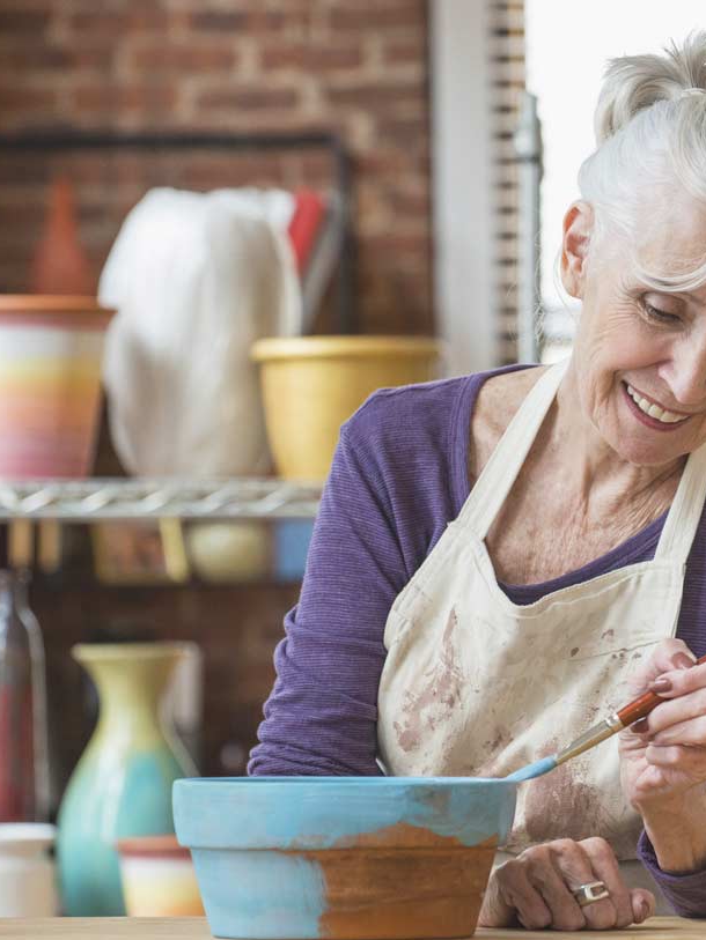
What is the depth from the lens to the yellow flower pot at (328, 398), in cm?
435.6
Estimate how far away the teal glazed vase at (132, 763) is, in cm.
432.9
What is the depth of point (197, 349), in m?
4.482
